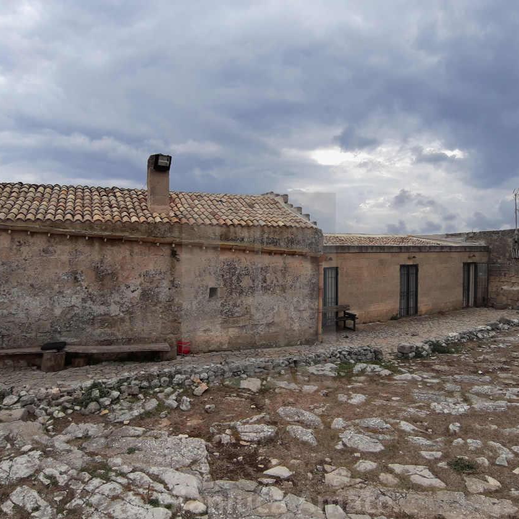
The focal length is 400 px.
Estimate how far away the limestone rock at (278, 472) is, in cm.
460.2
